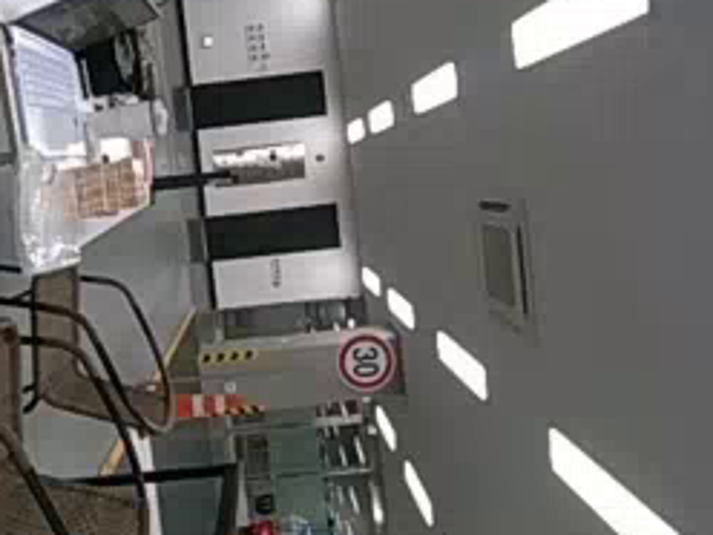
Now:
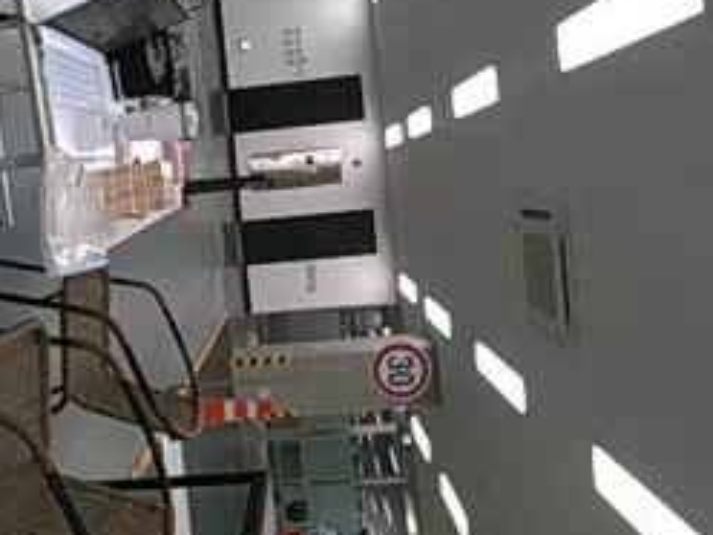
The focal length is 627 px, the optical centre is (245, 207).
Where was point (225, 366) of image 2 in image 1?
[192, 362]
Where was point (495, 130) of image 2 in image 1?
[456, 126]
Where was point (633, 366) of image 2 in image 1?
[587, 351]
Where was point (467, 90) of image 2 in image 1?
[426, 86]
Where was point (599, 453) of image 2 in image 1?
[556, 435]
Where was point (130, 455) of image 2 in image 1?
[101, 452]
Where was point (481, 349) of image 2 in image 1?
[443, 339]
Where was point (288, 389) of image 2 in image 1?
[255, 383]
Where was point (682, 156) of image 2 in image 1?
[631, 149]
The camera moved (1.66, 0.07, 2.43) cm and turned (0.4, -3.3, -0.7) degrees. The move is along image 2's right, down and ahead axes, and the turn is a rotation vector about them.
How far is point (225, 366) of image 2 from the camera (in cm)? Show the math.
Match in image 1: (192, 362)
Lens distortion: small
Corrected for the turn = (192, 362) rotated by (-0.4, 3.3, 0.7) degrees = (226, 366)
Shift in x = 226 - 225 = 1 px, too small to triangulate
Estimated depth: about 812.0 cm
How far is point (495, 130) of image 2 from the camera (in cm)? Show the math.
Match in image 1: (456, 126)
Lens distortion: small
Corrected for the turn = (456, 126) rotated by (-0.4, 3.3, 0.7) degrees = (498, 132)
Shift in x = 498 - 495 = 3 px, too small to triangulate
Estimated depth: about 486.5 cm
